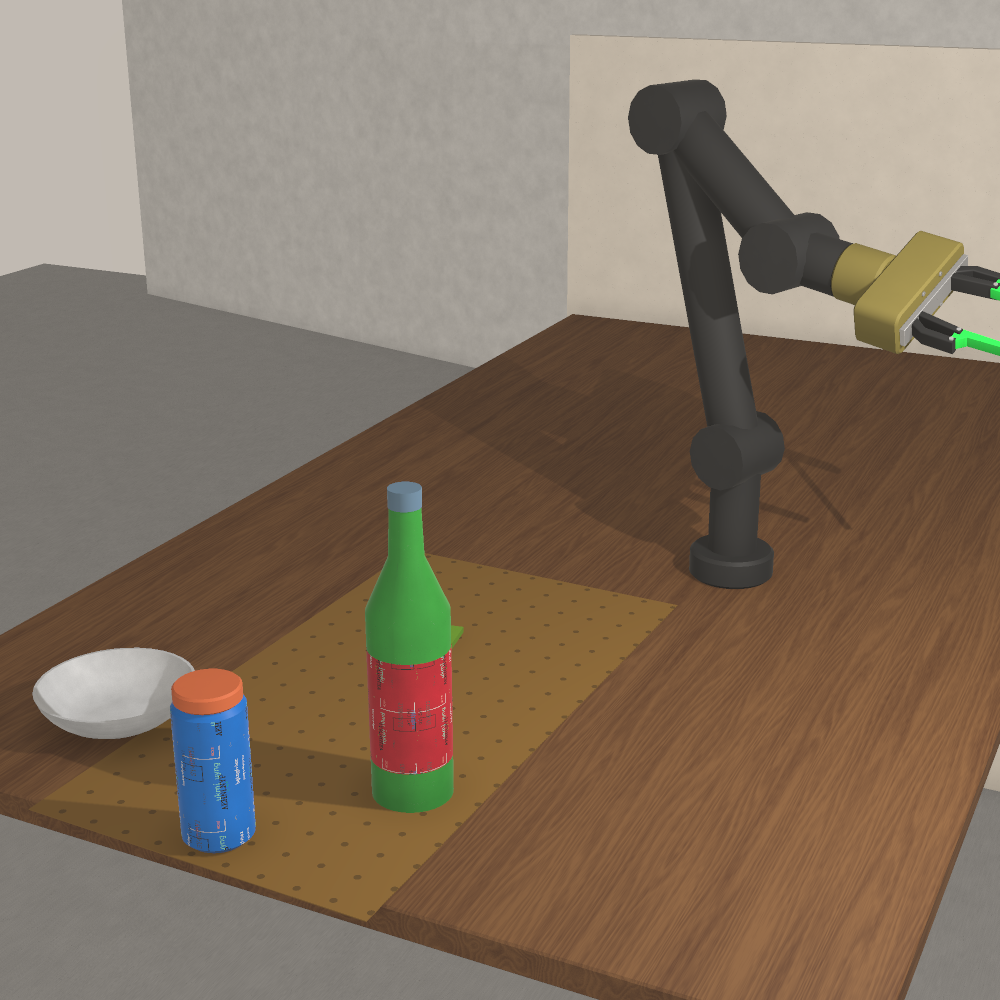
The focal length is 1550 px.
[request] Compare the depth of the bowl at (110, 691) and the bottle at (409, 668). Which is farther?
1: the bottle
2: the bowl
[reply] 2
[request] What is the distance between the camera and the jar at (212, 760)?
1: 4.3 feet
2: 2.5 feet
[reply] 1
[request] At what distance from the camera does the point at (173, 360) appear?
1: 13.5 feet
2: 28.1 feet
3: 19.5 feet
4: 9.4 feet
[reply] 3
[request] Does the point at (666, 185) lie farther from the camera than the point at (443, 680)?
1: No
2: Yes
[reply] 2
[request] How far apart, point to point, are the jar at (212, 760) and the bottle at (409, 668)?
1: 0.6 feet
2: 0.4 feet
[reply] 1
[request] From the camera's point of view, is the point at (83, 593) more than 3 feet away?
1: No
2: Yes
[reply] 2
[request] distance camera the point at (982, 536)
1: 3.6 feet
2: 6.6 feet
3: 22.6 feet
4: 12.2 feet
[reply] 2
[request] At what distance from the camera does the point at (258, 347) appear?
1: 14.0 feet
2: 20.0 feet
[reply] 2
